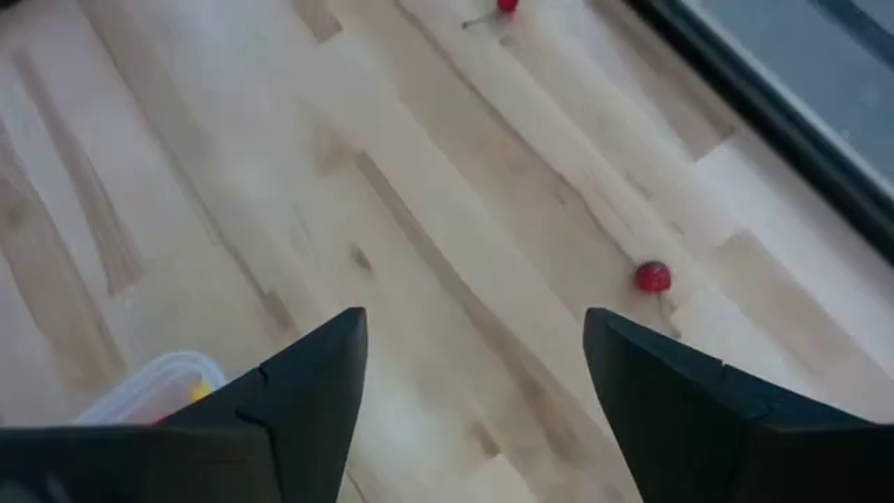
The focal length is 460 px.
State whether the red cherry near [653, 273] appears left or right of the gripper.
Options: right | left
right
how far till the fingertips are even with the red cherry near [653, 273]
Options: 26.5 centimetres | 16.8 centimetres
16.8 centimetres
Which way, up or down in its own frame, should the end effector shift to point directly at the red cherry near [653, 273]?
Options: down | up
down
